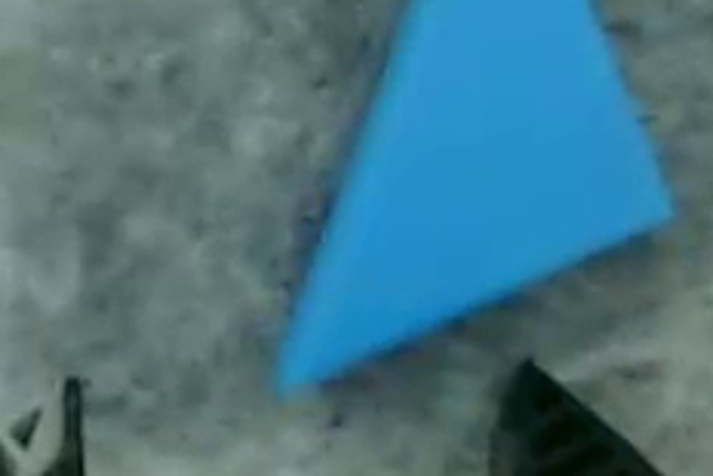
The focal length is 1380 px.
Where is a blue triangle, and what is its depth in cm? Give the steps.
Location: (487, 121)
Edges: (373, 95), (669, 208)
Size in the image = sqrt((669 - 373)^2 + (208 - 95)^2) = 317 px
Actual size ≈ 2.5 cm
Depth = focal length * actual size / size in the image = 1380 * 2.5 / 317 = 10.9 cm
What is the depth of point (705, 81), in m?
0.116
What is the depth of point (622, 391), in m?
0.123
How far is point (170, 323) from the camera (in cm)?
12.0
